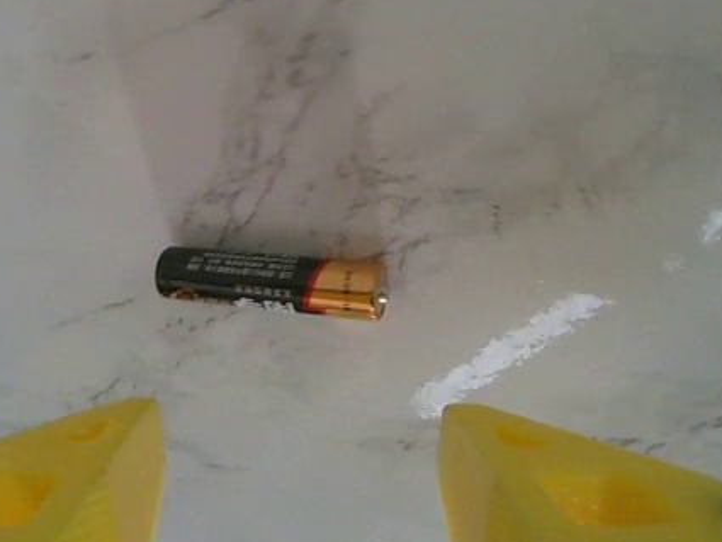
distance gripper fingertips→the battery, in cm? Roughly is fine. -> about 3 centimetres
